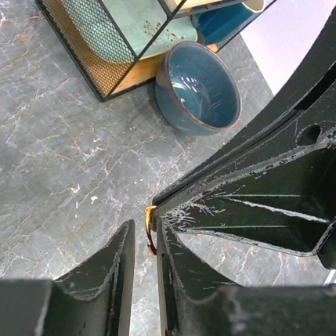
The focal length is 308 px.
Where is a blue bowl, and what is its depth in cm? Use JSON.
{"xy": [198, 87], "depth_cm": 49.3}
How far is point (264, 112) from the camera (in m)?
0.14
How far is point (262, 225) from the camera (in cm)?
15.4
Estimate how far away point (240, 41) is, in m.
0.65
